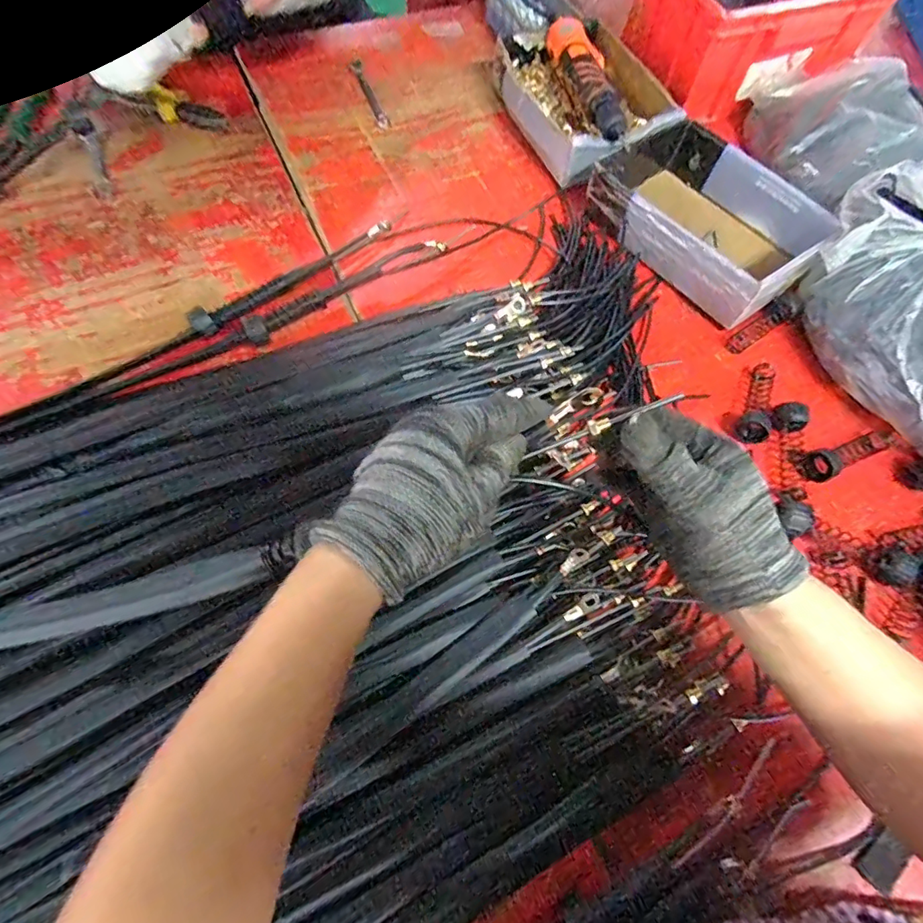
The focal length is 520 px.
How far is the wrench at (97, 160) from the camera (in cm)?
66.4
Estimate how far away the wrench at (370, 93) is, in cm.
74.4
